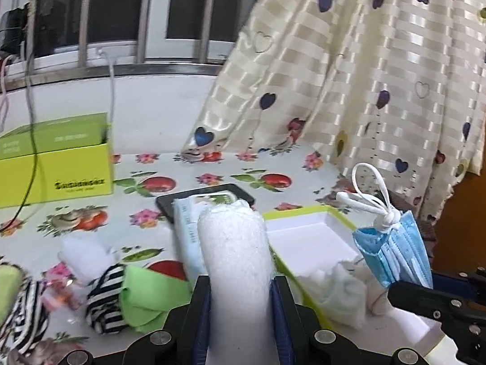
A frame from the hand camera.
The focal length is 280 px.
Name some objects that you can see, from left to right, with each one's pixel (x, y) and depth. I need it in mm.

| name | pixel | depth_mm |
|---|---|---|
| green cloth | [147, 297] | 272 |
| black tablet | [165, 203] | 437 |
| white green box | [303, 241] | 407 |
| yellow-green box | [323, 234] | 429 |

